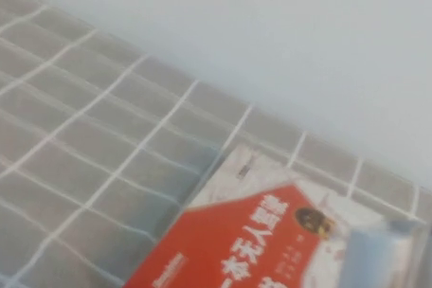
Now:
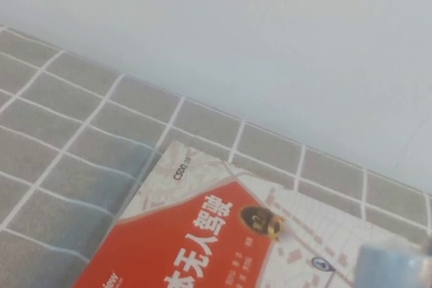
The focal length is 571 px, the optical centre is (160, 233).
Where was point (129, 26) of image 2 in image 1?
[208, 36]
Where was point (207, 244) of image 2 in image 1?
[262, 237]
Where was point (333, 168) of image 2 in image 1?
[387, 181]
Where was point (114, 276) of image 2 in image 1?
[179, 254]
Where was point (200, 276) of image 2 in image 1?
[253, 262]
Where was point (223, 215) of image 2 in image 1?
[278, 213]
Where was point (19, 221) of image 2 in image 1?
[100, 202]
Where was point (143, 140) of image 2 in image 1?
[211, 142]
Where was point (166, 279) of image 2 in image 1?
[223, 262]
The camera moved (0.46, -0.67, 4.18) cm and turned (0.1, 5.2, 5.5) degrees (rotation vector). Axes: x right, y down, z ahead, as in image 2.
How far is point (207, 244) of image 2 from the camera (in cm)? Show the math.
Match in image 1: (262, 237)
Lens distortion: small
Without the rotation = (262, 237) rotated by (-0.1, -5.2, -5.5) degrees = (209, 231)
Parallax in y = 231 - 244 = -13 px
Pixels from centre = 231 - 233 = -2 px
Depth = (focal length · move down - pixels from centre · move ahead) / parallax = (571 · (-0.67) - (-2) · 4.18) / (-13) = (-382.57 - (-8.36)) / (-13) = -374.21 / (-13) = 28.8 cm
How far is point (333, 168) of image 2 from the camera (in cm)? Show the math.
Match in image 1: (387, 181)
Lens distortion: small
Without the rotation = (387, 181) rotated by (-0.1, -5.2, -5.5) degrees = (323, 165)
Parallax in x = 323 - 333 = -10 px
Pixels from centre = 323 - 160 = 163 px
Depth = (focal length · move right - pixels from centre · move ahead) / parallax = (571 · 0.46 - 163 · 4.18) / (-10) = (262.66 - 681.34) / (-10) = -418.68 / (-10) = 41.9 cm
